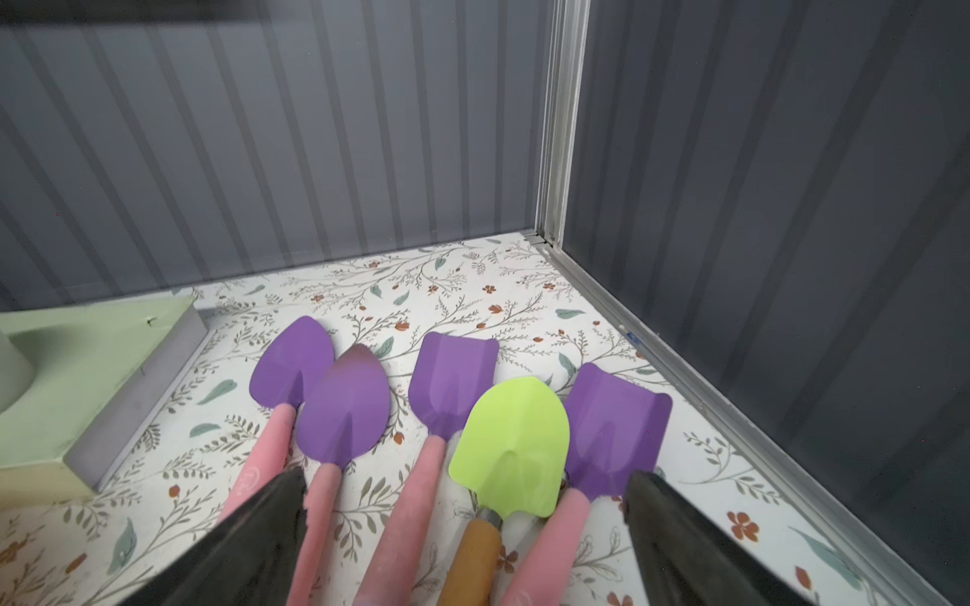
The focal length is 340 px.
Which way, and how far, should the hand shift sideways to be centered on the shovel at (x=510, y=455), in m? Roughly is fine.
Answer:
Right by 0.03 meters
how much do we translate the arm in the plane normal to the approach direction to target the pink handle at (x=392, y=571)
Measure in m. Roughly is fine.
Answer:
Left by 0.04 meters and down by 0.10 meters
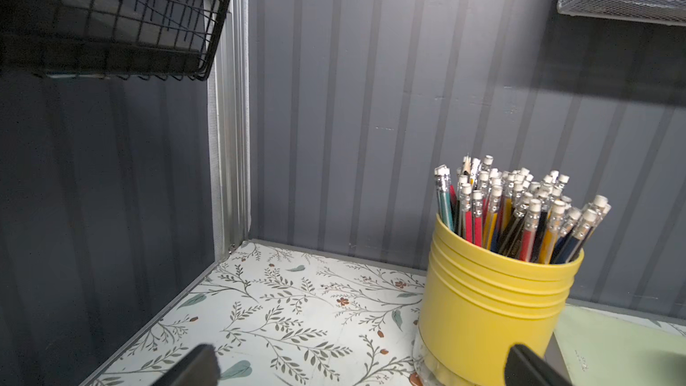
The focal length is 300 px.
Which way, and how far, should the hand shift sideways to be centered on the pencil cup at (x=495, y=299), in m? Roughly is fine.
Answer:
Right by 0.10 meters
